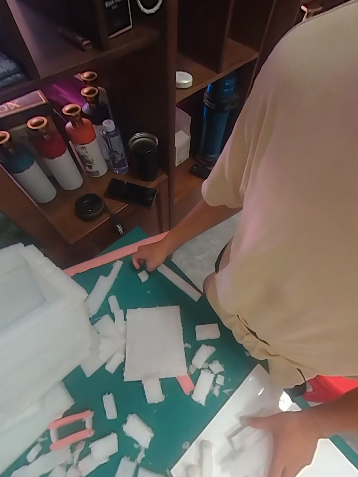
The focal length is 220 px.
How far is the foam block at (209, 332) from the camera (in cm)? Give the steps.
Opposite edges: (195, 333), (220, 330)
Actual size ≈ 6.6 cm
Size in the image = √((220 - 195)² + (333 - 330)²) = 25 px
Depth = focal length × actual size / size in the image = 220 × 6.6 / 25 = 58.1 cm
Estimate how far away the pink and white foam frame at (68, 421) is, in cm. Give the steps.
Opposite edges: (50, 449), (92, 412)
Actual size ≈ 12.4 cm
Size in the image = √((92 - 50)² + (449 - 412)²) = 56 px
Depth = focal length × actual size / size in the image = 220 × 12.4 / 56 = 48.7 cm
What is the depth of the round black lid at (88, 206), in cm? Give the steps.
Opposite edges: (74, 207), (105, 207)
Actual size ≈ 9.3 cm
Size in the image = 105 - 74 = 31 px
Depth = focal length × actual size / size in the image = 220 × 9.3 / 31 = 66.0 cm
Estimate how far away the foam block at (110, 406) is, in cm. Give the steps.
Opposite edges: (106, 393), (113, 419)
Actual size ≈ 6.3 cm
Size in the image = √((113 - 106)² + (419 - 393)²) = 27 px
Depth = focal length × actual size / size in the image = 220 × 6.3 / 27 = 51.3 cm
